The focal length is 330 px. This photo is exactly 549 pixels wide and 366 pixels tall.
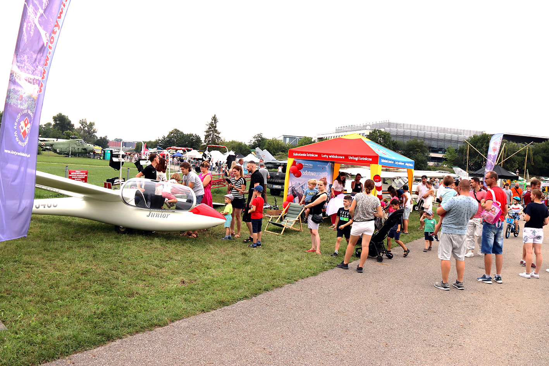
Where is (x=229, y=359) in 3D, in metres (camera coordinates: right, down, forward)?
(-0.40, 1.56, 2.92)

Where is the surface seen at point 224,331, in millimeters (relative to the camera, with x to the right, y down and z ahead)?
(-518, 1542, 3420)

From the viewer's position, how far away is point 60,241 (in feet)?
20.0

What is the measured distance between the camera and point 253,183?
23.5 ft

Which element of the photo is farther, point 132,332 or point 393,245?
point 393,245

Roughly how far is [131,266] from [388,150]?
1072 centimetres

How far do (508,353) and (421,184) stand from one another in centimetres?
1040

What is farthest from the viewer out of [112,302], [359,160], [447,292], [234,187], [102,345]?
[359,160]

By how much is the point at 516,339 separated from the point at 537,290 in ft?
7.77

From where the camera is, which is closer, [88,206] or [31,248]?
[31,248]

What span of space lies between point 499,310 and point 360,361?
265 cm

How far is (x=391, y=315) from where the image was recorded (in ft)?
13.4

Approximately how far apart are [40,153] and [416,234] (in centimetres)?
5175

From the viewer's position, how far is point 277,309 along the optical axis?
4090 millimetres

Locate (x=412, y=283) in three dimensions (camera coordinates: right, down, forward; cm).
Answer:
(226, 165, 540)

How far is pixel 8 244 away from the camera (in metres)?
5.59

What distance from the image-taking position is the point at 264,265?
5766 mm

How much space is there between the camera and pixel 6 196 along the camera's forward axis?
3.38 m

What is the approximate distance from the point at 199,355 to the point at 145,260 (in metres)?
3.00

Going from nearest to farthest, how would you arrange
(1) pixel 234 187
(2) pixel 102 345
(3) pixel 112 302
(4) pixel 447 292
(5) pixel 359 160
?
(2) pixel 102 345, (3) pixel 112 302, (4) pixel 447 292, (1) pixel 234 187, (5) pixel 359 160

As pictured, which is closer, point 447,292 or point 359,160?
point 447,292

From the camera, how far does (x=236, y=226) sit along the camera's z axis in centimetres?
840

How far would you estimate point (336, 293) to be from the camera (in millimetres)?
4754
